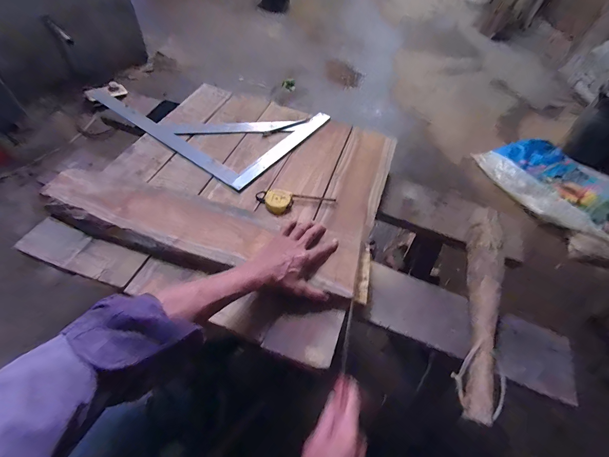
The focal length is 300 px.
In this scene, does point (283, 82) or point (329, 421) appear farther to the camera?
point (283, 82)

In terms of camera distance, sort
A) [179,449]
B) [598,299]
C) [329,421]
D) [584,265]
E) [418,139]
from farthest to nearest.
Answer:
[418,139]
[584,265]
[598,299]
[179,449]
[329,421]

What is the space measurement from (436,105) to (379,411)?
1.837 metres

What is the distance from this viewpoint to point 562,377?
51.2 cm

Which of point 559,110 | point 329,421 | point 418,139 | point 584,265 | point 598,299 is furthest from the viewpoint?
point 559,110

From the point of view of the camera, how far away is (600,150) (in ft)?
5.173

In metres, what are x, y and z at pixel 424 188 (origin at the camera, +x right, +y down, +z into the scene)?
(0.331, -0.109, 0.814)

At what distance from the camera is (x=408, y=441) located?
83.6 centimetres

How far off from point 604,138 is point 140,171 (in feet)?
7.093

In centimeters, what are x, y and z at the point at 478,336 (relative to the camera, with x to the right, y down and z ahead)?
(31.2, 19.3, 53.1)

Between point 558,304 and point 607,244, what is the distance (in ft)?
1.016

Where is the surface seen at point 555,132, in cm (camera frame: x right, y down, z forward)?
(147.0, -56.4, 173.6)

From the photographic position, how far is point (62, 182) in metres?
0.627

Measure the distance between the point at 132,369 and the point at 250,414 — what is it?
25.79 inches

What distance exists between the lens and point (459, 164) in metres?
1.680

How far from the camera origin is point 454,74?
213.9 cm

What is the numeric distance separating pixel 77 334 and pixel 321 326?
358 millimetres

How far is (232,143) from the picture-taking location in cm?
79.5

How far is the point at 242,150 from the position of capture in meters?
0.783

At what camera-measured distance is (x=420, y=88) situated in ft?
6.740

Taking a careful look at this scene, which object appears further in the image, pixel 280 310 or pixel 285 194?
pixel 285 194

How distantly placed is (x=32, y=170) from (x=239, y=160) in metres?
1.228
